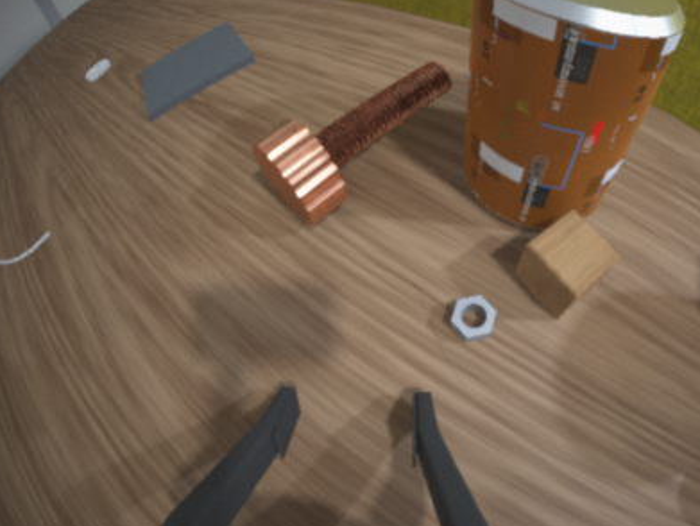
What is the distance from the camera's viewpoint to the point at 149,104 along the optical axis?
10.73 inches

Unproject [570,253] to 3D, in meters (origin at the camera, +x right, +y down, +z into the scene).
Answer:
(0.081, -0.004, 0.129)

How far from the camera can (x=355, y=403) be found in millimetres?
148

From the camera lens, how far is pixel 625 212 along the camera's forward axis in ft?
0.523

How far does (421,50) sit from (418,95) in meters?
0.091

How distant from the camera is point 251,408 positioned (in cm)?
15.6

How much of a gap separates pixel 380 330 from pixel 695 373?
0.144 meters

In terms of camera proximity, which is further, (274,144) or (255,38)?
(255,38)

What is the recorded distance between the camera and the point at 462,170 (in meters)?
0.189

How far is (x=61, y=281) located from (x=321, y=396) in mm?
199

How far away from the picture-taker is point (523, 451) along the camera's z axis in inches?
4.93

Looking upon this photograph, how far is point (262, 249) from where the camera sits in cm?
19.1

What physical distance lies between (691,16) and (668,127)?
330 millimetres

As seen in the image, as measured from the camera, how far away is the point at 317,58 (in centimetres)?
26.1

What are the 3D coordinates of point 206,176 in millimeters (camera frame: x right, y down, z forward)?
(-88, -52, 224)

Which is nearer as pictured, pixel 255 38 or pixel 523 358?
pixel 523 358

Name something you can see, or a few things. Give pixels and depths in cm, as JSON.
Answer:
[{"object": "nut", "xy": [478, 308], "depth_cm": 15.1}, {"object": "bolt", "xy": [341, 142], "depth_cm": 17.3}, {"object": "tile", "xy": [194, 68], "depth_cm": 28.2}, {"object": "can", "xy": [559, 74], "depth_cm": 9.2}, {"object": "cube", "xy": [564, 263], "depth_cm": 12.7}]
